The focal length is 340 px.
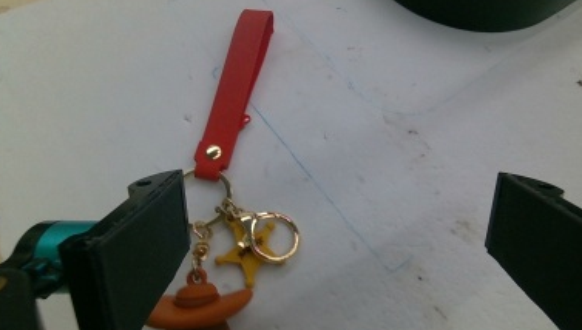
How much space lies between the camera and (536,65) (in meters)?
0.202

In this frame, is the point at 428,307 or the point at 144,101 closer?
the point at 428,307

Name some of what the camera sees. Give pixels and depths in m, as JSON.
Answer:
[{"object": "brown hat charm", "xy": [196, 303], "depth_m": 0.133}, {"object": "yellow star charm", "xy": [246, 253], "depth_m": 0.151}, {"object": "red strap", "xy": [232, 91], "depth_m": 0.180}]

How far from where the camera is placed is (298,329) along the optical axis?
0.139 metres

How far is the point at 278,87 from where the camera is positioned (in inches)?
7.62

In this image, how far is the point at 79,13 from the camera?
0.714ft

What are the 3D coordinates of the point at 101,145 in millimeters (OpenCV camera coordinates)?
(-98, -10, 177)

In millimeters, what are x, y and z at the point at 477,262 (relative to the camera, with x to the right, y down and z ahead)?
(86, 45, 150)

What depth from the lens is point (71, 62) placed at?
0.658 ft

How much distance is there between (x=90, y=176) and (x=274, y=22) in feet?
0.458

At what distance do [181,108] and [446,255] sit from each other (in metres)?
0.155

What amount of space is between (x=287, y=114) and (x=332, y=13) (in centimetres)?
8.5

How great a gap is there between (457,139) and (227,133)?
0.123 metres

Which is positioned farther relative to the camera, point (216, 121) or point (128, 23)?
point (128, 23)

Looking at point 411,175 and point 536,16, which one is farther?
point 536,16

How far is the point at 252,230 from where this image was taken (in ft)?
0.506

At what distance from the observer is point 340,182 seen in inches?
6.60

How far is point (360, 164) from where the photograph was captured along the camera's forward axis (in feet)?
0.565
